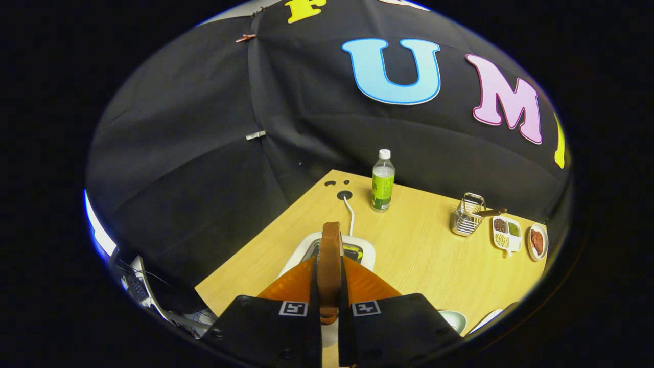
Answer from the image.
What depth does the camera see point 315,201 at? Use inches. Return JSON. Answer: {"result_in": 23.6}
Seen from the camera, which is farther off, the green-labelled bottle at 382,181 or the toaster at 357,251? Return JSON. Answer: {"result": "green-labelled bottle"}
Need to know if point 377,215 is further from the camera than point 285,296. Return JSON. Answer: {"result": true}
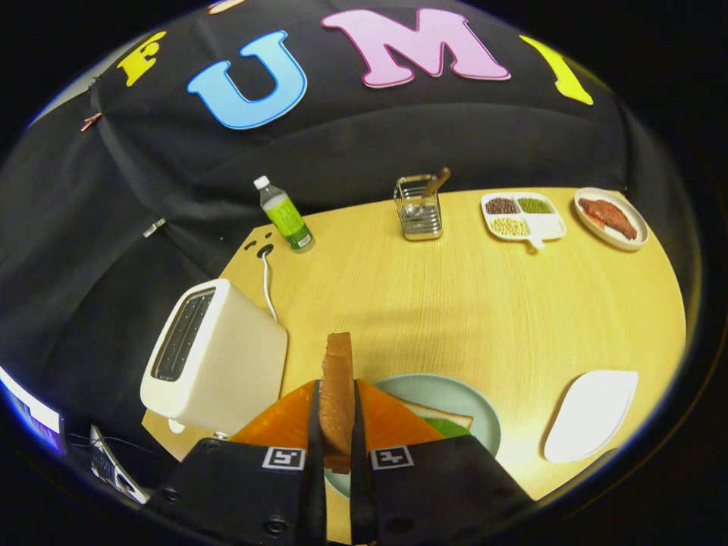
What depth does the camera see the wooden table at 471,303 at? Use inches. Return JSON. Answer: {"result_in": 13.2}
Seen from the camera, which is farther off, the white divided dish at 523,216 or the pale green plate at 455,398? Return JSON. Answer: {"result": "white divided dish"}
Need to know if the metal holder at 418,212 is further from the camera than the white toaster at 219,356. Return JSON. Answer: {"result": true}
